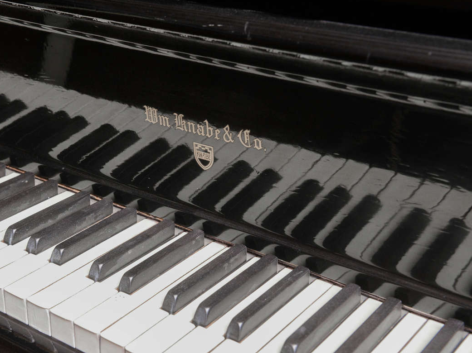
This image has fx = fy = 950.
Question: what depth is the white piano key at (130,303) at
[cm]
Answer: approx. 66.3cm

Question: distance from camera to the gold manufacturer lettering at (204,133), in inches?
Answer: approx. 27.9in

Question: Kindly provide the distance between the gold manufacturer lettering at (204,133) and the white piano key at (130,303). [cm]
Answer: approx. 13.9cm

